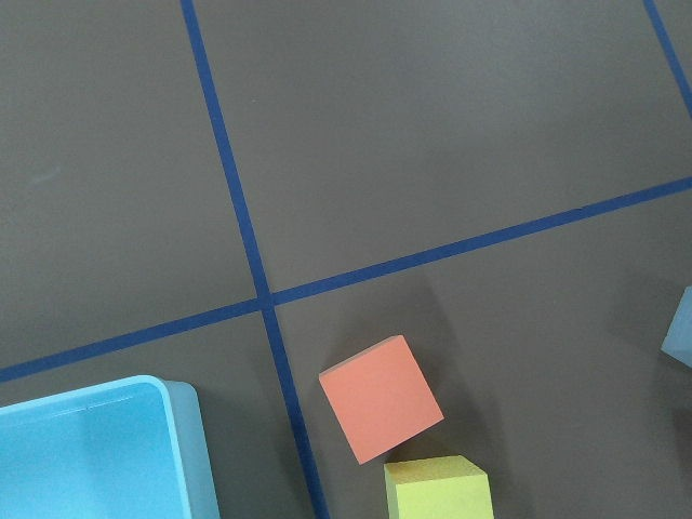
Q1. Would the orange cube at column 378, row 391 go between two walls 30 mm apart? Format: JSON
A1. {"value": false}

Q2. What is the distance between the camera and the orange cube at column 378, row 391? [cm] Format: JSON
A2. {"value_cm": 32.7}

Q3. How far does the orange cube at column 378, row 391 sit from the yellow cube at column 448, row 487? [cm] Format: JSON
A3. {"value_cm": 7.4}

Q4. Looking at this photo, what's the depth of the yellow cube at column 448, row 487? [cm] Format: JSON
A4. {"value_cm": 32.0}

